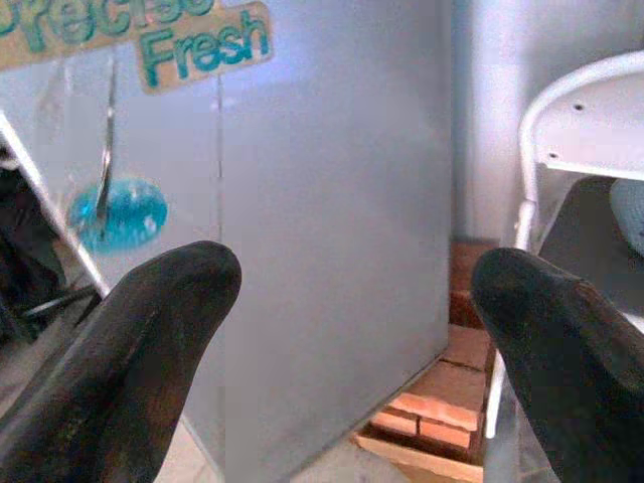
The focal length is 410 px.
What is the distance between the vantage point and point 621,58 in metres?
0.388

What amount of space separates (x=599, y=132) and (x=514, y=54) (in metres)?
0.398

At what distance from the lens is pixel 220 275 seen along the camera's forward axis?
0.311ft

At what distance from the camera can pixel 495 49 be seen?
2.581 feet

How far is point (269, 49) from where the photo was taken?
0.350m

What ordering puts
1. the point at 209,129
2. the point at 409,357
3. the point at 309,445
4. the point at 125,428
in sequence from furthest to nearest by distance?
the point at 409,357 > the point at 309,445 > the point at 209,129 > the point at 125,428

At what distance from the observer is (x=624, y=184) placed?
1.742 ft

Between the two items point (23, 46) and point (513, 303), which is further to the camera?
point (23, 46)

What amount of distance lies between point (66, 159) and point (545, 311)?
291mm

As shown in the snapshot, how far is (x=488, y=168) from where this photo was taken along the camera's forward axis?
35.92 inches

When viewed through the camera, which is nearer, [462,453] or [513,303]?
[513,303]

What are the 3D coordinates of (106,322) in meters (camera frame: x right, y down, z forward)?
(-0.034, 0.013, 0.064)

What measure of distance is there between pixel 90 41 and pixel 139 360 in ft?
0.907

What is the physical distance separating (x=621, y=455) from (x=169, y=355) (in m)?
0.072

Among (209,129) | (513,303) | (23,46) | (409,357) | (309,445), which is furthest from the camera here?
(409,357)

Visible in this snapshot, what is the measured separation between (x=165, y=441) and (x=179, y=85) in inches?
11.24

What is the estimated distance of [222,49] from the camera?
321mm

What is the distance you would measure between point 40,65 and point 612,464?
0.320 metres

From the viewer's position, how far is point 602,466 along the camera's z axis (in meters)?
0.063

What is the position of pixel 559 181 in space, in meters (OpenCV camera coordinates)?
(0.329, -0.084, 0.573)

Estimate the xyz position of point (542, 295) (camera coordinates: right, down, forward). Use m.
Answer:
(0.041, 0.010, 0.077)

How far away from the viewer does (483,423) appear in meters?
0.726

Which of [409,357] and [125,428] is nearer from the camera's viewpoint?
[125,428]
